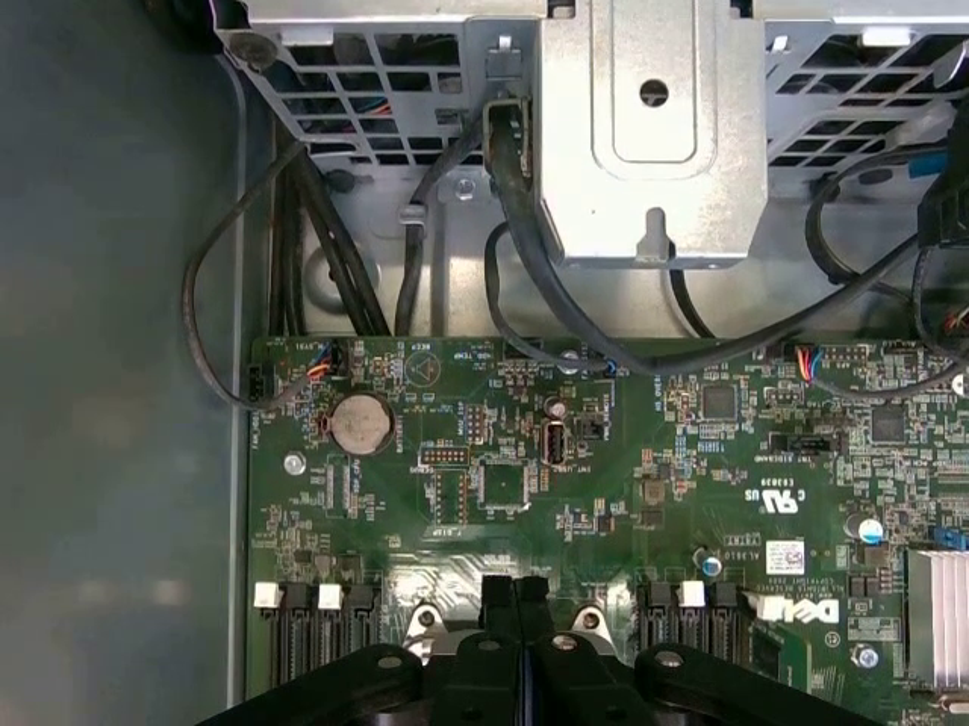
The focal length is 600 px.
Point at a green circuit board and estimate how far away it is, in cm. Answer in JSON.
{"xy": [509, 465], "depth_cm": 20.6}
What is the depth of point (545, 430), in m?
0.199
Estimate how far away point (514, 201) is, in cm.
13.9
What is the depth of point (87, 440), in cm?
13.0
